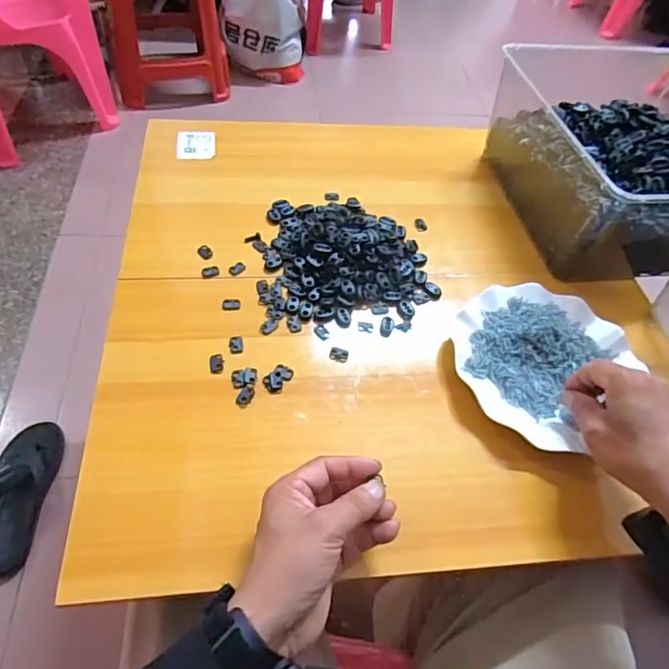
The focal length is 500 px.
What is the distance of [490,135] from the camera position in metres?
0.70

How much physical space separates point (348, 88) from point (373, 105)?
180mm

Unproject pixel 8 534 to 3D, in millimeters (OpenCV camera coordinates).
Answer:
(-511, 312, 791)

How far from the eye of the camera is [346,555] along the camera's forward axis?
1.258 feet

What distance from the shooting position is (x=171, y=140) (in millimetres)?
666

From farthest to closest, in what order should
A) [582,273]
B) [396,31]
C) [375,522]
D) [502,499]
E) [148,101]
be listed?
[396,31] → [148,101] → [582,273] → [502,499] → [375,522]

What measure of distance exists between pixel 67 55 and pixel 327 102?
84.9cm

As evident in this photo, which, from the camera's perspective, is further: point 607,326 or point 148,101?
point 148,101

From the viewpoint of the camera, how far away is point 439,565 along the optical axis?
1.378 feet

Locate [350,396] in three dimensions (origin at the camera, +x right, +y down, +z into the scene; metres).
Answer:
(0.014, 0.057, 0.482)

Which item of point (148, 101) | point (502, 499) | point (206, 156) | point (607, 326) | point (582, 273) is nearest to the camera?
point (502, 499)

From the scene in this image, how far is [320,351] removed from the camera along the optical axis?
0.50 m

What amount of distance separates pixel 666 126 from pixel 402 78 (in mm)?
1381

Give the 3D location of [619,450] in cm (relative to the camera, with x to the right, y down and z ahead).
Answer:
(20.6, 8.3, 38.3)

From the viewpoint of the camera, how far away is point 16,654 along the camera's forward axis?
73.8 cm

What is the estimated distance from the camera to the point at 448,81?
181.7 centimetres

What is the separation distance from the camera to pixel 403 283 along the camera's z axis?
55.5cm

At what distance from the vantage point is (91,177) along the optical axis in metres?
1.37

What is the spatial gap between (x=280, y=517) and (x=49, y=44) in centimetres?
149.3

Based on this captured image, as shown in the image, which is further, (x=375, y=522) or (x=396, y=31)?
(x=396, y=31)

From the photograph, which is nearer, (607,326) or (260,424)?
(260,424)

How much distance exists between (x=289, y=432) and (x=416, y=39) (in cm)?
227.1
